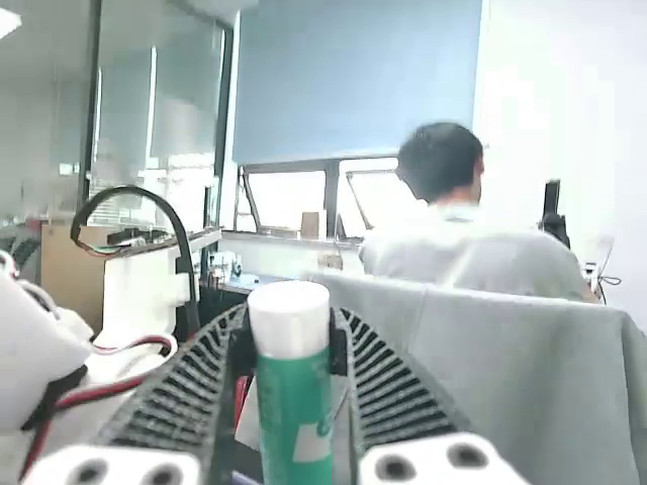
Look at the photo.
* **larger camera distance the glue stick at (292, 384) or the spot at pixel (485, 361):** spot at pixel (485, 361)
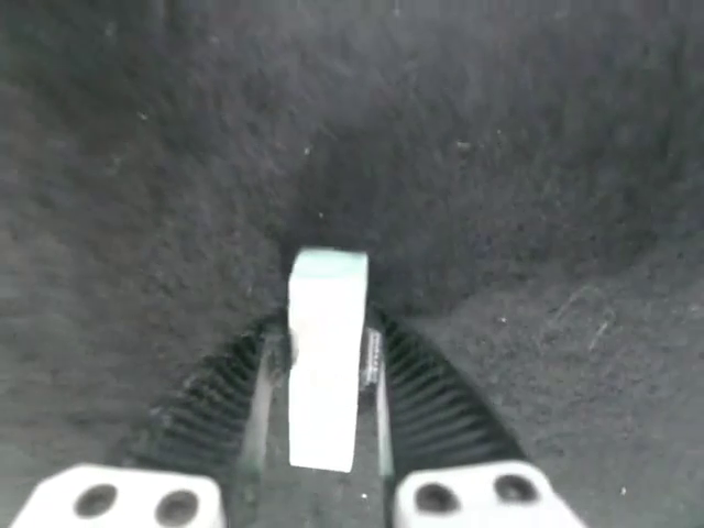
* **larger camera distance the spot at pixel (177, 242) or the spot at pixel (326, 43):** spot at pixel (177, 242)
